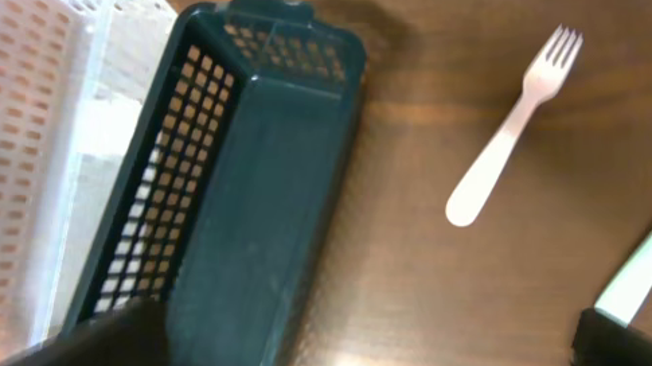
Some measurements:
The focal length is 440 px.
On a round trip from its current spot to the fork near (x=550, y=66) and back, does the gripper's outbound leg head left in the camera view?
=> no
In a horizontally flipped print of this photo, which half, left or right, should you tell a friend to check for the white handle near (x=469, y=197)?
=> left
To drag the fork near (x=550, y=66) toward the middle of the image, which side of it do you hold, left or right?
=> left
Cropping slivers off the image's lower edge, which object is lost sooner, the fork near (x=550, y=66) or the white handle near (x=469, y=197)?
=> the white handle
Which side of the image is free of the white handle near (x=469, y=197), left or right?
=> left
